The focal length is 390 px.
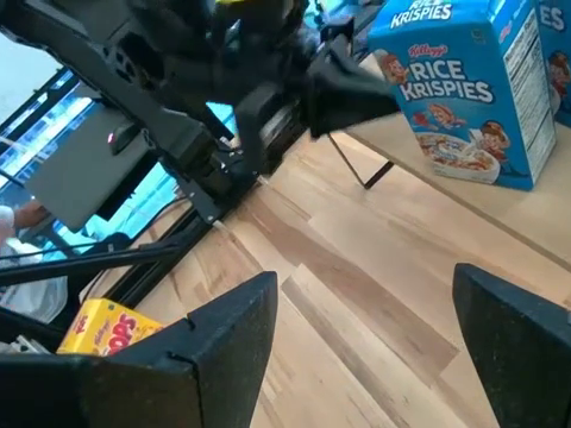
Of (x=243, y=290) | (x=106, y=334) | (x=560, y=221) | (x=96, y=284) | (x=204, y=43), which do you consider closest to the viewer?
(x=243, y=290)

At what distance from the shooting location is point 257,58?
29.5cm

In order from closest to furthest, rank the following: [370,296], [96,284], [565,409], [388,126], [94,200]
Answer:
[565,409] < [388,126] < [370,296] < [96,284] < [94,200]

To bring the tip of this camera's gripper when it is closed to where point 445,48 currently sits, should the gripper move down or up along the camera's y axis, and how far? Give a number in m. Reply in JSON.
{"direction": "up", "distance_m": 0.101}

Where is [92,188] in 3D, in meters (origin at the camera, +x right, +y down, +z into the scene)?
(-0.449, -0.060, 0.951)

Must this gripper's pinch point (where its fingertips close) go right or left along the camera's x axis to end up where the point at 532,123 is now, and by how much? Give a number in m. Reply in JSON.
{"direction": "right", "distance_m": 0.111}

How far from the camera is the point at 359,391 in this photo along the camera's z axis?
37.3cm

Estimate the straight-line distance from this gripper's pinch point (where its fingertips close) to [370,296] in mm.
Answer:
336

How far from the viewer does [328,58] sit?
0.292 meters

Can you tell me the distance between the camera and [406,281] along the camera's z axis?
0.411m

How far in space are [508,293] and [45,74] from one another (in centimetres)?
333.9

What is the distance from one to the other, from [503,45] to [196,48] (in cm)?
22.2

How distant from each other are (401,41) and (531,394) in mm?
183

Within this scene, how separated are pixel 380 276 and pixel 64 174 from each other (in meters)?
0.984

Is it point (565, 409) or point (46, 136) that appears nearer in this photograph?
point (565, 409)

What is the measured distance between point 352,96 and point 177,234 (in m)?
0.496

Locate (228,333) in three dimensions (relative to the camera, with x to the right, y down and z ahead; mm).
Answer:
(-10, 22, 73)

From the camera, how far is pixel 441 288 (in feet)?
1.254

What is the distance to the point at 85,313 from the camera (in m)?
0.502

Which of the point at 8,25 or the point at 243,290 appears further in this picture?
the point at 8,25

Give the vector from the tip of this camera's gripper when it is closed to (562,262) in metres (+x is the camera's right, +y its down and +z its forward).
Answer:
(0.131, 0.008, 0.090)

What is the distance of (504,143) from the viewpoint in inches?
8.08

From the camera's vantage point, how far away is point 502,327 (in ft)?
0.244

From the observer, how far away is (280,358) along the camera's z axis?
450 mm

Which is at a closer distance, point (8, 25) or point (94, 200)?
point (8, 25)

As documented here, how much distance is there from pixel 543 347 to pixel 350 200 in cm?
47.6

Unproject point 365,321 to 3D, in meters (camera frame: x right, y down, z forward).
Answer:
(0.088, 0.117, 0.413)
